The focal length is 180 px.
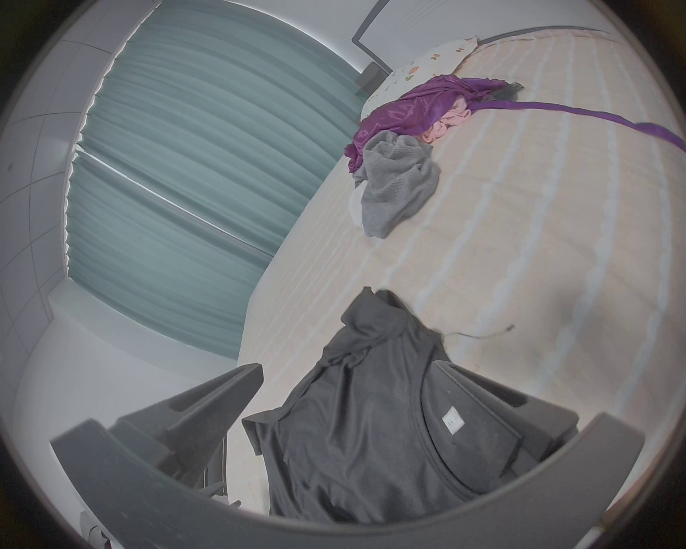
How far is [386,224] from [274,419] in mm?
460

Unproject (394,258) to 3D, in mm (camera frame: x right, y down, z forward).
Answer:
(84, -27, 295)

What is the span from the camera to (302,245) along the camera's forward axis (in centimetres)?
78.3

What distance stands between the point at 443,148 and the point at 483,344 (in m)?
0.37

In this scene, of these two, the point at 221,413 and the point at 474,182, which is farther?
the point at 474,182

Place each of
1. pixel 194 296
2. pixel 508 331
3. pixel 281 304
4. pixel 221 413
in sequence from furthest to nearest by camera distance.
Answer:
1. pixel 194 296
2. pixel 281 304
3. pixel 508 331
4. pixel 221 413

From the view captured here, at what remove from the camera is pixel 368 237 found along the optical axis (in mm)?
385

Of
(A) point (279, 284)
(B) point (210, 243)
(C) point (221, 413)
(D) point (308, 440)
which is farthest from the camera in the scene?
(B) point (210, 243)

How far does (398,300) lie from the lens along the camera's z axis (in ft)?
0.81

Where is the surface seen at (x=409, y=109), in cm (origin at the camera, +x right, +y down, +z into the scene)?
(14.5, -35.4, 30.0)

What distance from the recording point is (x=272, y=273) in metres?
1.06

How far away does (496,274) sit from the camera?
0.16m

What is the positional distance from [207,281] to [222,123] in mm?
1363

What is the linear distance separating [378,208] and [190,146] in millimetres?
1599

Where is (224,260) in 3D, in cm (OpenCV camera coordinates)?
(-105.8, -13.0, 148.4)

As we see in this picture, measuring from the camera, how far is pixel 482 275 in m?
0.17

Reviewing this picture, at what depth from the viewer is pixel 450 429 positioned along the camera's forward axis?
123 millimetres

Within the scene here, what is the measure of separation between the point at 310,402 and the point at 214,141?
1.66 m

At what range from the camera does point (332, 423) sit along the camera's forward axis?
214 millimetres

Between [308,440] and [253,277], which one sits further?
[253,277]

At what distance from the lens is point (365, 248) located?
374mm

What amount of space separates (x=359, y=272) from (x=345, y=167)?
28.08 inches
